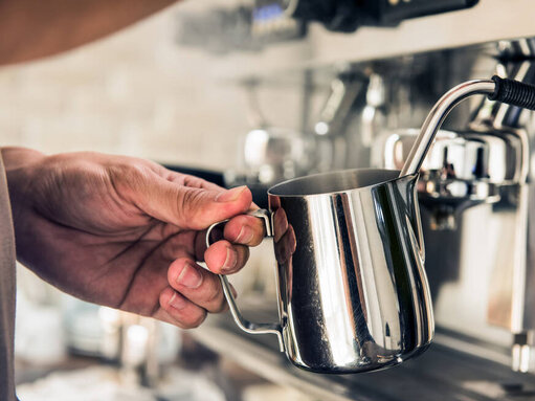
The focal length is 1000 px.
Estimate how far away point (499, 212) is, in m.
0.783
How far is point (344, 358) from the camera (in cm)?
53.0
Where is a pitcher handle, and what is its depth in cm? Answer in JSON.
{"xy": [229, 295], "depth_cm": 58.8}
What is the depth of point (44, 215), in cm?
71.7
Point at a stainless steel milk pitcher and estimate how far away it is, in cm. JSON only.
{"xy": [348, 271], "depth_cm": 52.7}
